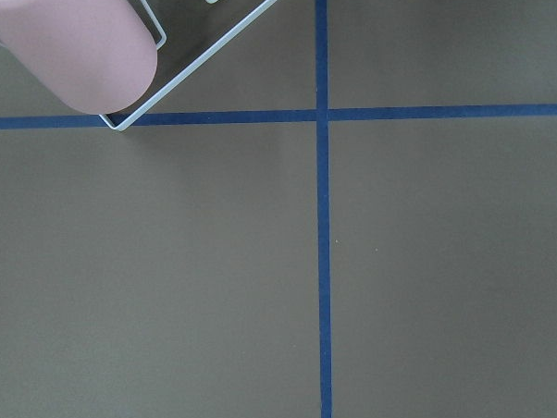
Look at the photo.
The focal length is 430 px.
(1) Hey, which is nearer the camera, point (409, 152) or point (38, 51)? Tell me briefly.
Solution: Point (38, 51) is the nearer one.
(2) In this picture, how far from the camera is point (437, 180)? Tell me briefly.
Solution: Maybe 36 cm.
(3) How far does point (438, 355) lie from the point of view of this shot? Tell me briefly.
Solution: It's 37 cm away.
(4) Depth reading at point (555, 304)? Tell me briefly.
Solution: It's 37 cm away.
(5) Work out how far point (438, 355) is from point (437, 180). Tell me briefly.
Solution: Just about 15 cm.
